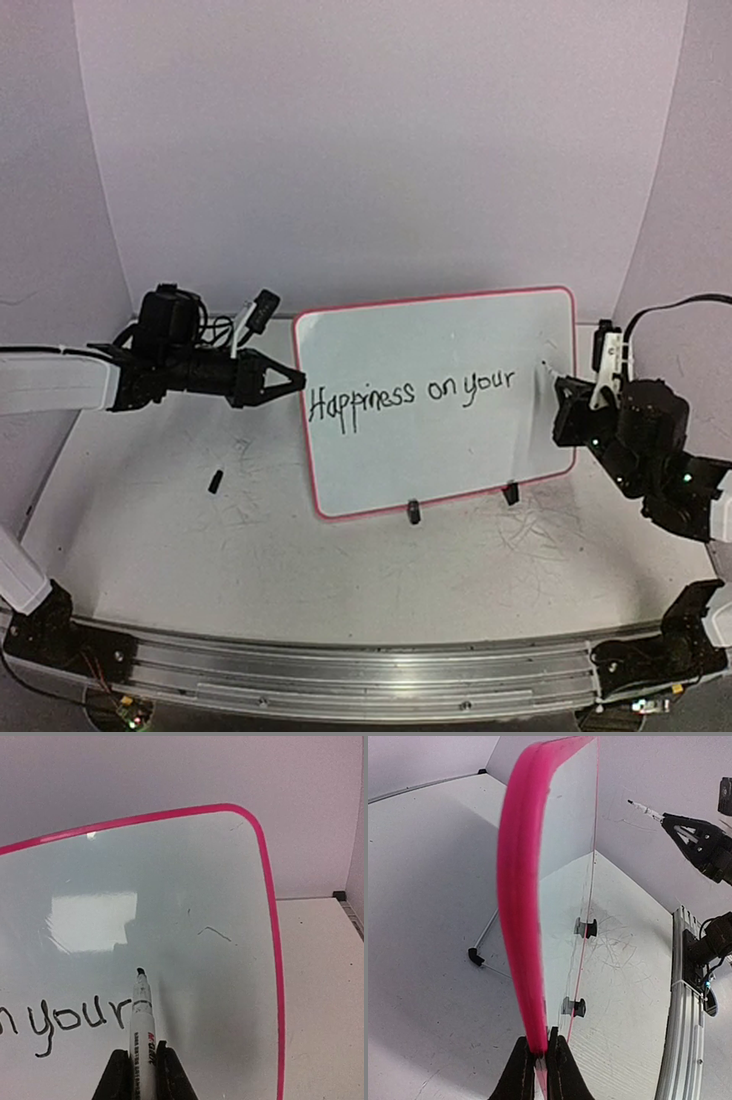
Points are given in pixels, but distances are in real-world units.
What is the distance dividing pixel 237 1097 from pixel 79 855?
22.5cm

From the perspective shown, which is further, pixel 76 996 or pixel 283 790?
pixel 283 790

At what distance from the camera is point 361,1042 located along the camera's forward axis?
0.305 meters

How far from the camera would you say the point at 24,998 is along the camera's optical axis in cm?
18.8

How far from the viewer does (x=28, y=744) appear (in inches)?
16.28

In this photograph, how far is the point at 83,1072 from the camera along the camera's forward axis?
0.196 metres

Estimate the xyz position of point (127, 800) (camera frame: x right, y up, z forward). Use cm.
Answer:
(-9.6, 21.4, 49.2)

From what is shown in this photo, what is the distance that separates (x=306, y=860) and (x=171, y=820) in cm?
45.3

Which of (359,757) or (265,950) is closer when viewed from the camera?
(265,950)

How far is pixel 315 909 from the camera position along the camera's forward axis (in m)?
0.538

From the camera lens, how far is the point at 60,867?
18.3cm

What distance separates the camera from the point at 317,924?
0.500 metres

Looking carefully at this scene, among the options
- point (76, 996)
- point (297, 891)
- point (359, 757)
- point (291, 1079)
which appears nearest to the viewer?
point (76, 996)

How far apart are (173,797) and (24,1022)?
0.435 metres

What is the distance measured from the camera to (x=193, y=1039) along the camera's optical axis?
0.202 m

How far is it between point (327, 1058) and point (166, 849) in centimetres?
30.9

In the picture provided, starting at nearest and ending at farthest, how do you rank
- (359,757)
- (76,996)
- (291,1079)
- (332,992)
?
(76,996)
(291,1079)
(332,992)
(359,757)

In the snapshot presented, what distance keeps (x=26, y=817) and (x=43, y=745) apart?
157 mm

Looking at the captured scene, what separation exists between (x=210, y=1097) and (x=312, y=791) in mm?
508

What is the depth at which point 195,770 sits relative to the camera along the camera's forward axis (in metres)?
0.457

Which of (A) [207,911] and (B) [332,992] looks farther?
(B) [332,992]

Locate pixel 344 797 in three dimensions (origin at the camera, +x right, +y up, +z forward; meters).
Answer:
(0.318, 0.226, 0.467)

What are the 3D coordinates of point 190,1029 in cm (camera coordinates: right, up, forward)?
(0.8, -8.2, 20.2)
